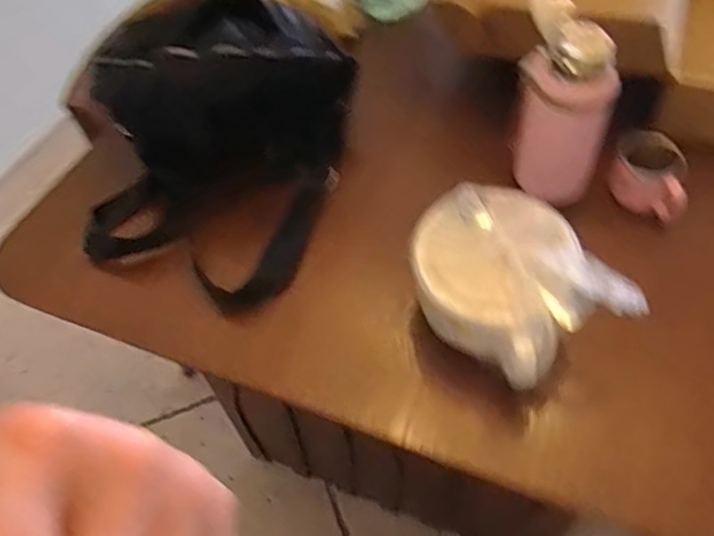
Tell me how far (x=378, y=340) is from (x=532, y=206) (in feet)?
0.654

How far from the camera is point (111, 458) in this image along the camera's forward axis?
0.172 meters

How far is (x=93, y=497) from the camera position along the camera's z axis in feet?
0.545

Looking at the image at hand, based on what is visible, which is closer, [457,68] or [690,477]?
[690,477]

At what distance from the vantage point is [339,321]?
2.136 ft

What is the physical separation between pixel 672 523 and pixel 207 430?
1063 millimetres

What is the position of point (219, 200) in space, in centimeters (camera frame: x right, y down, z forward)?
(-15.5, -7.6, 73.3)

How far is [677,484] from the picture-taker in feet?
1.733

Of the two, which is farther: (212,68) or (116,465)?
(212,68)

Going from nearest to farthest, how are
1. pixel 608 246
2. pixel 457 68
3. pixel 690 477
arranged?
pixel 690 477 → pixel 608 246 → pixel 457 68

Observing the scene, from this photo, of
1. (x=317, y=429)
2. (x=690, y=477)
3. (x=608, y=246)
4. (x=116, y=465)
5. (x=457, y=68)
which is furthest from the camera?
(x=317, y=429)

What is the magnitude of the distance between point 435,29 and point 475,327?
60.4cm

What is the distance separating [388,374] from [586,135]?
317 millimetres

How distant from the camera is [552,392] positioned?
1.995ft

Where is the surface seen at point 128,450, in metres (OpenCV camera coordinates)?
(-0.062, 0.049, 0.175)

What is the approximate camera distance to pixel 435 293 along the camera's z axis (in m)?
0.561

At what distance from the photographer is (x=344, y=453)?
4.165ft

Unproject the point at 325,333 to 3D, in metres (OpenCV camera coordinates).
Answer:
(-0.032, 0.067, 0.650)

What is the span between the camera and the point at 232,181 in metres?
0.744

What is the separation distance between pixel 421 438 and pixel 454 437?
3.1 centimetres

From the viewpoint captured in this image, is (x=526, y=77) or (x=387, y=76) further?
(x=387, y=76)

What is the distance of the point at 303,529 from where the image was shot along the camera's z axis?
124.8 centimetres

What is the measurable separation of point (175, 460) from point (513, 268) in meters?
0.410
